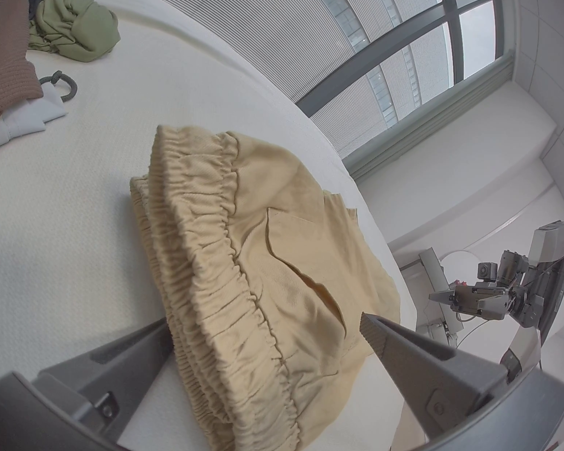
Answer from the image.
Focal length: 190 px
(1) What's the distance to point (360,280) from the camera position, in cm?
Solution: About 28.5 centimetres.
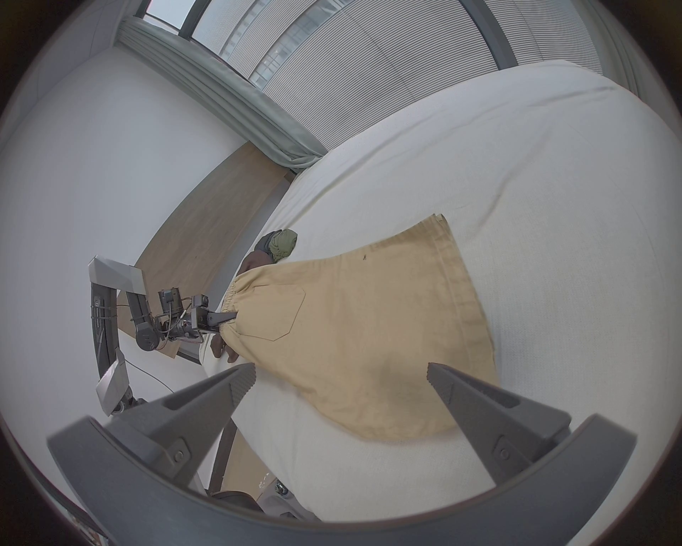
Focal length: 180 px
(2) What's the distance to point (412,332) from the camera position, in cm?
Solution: About 19.5 centimetres.
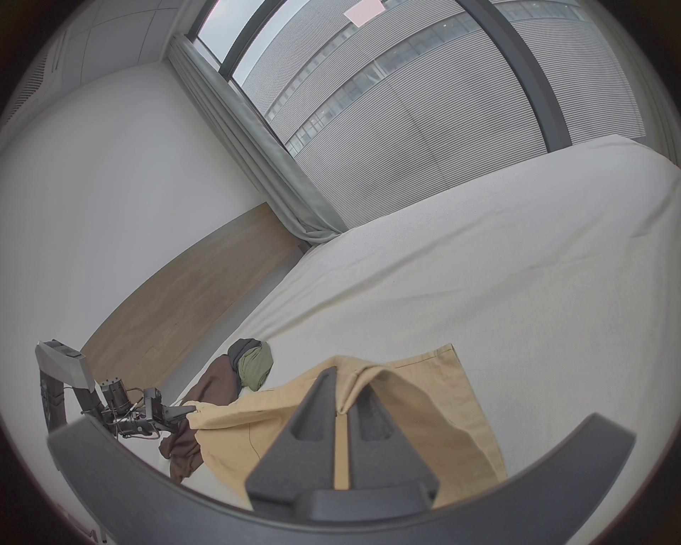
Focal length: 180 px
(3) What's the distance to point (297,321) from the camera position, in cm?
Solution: About 52.1 centimetres.
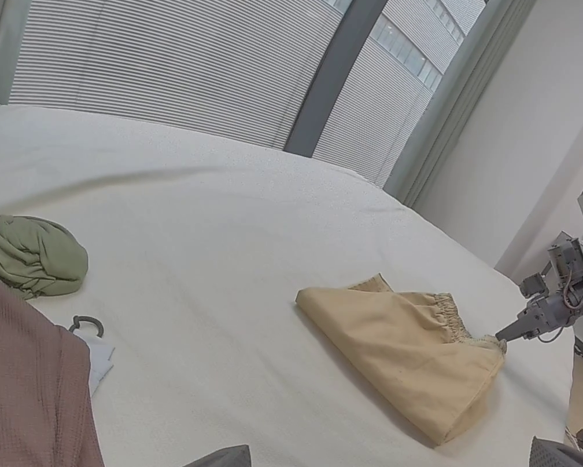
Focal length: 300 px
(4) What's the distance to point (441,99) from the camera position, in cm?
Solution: About 172.9 centimetres.
